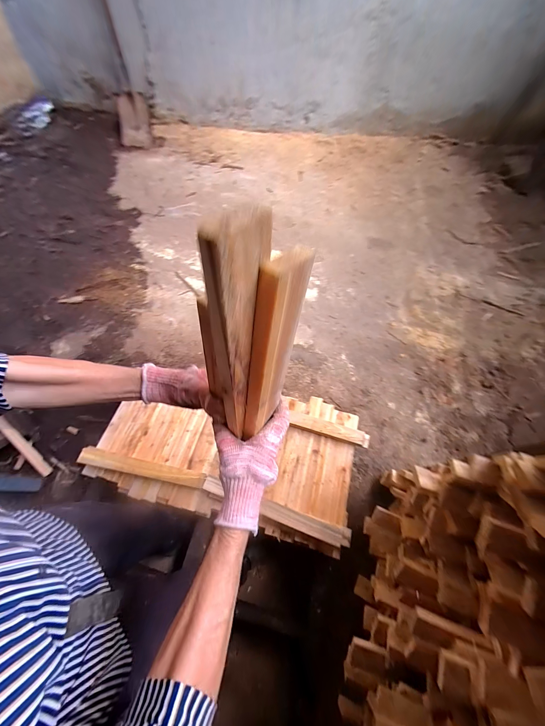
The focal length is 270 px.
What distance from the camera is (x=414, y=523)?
2.663 ft

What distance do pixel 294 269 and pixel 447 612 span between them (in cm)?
84.4

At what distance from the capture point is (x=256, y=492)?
333mm

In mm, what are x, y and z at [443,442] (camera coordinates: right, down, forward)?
(824, 383, 1281)

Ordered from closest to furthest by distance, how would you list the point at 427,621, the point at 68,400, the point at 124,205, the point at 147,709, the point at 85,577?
the point at 147,709
the point at 68,400
the point at 85,577
the point at 427,621
the point at 124,205

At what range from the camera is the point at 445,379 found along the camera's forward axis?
1.379 metres

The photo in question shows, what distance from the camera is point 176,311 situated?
1.571m

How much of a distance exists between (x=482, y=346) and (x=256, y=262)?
174.5cm

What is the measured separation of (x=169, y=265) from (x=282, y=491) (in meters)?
1.504

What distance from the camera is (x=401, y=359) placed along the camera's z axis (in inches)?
56.78

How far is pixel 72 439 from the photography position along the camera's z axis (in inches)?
49.52

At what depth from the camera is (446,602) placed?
606 mm

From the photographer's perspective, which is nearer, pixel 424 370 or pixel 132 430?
pixel 132 430

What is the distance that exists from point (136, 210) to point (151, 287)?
2.841 ft

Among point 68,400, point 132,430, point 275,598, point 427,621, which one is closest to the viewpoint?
point 68,400

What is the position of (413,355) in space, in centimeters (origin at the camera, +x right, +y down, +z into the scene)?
(76.7, -4.2, 144.9)

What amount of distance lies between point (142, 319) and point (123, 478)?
0.924 metres

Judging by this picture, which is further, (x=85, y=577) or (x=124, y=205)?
(x=124, y=205)

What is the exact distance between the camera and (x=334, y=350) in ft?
4.771

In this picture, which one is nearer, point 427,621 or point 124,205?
point 427,621

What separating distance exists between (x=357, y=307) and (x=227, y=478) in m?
1.449

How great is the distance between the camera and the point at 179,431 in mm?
1096

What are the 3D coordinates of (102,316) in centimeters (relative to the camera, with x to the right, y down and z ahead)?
(-100.3, -27.6, 157.6)
